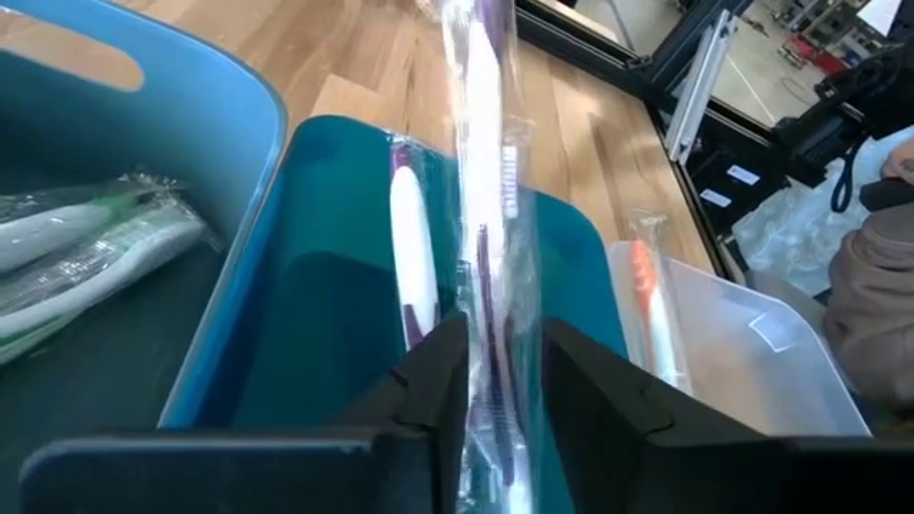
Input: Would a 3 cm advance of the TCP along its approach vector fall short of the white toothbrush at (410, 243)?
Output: Yes
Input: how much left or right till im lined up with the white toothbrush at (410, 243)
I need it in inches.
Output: 1.1 in to the left
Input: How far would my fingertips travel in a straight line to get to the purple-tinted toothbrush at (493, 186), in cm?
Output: 3.7 cm
